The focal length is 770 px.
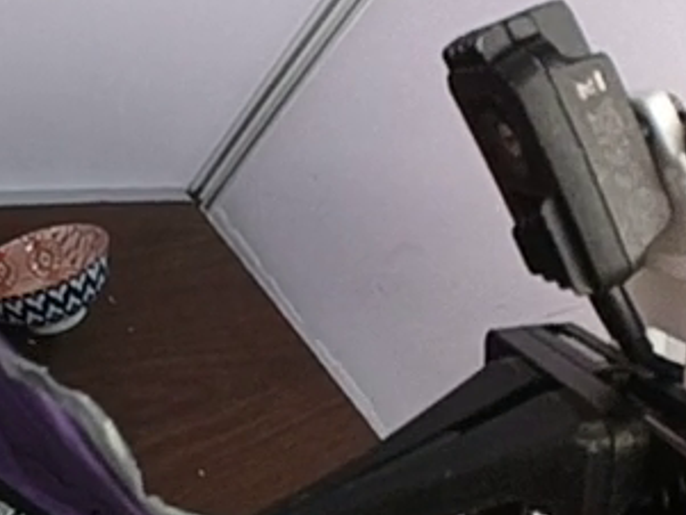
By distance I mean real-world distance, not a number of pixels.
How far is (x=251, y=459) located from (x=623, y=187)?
0.55 meters

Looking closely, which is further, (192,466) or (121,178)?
(121,178)

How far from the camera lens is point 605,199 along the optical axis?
136 mm

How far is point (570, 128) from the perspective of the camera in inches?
5.23

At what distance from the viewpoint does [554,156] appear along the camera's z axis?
0.13 m

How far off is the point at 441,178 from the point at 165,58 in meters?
0.31

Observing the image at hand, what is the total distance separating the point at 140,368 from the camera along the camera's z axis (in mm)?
634

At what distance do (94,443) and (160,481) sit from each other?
441mm

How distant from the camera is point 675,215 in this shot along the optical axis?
0.463ft

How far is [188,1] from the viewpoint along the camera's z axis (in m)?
0.70

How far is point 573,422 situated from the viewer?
5.61 inches

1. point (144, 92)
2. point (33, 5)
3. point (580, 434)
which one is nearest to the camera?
point (580, 434)

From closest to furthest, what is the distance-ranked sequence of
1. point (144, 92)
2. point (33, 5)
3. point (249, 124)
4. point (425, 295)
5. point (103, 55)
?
1. point (33, 5)
2. point (103, 55)
3. point (144, 92)
4. point (425, 295)
5. point (249, 124)

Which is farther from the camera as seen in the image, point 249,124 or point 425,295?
point 249,124

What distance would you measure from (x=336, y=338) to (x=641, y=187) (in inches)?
29.91

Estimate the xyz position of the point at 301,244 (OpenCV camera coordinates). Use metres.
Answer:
(-0.048, -0.015, 0.902)

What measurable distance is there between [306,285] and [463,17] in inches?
14.03

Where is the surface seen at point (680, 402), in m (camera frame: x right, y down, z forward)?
(0.070, 0.028, 0.146)

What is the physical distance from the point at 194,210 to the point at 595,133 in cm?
79.1

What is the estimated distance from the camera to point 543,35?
0.14 meters

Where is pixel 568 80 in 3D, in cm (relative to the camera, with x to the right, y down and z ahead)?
(4.0, -3.2, 13.1)

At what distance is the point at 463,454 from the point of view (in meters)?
0.15
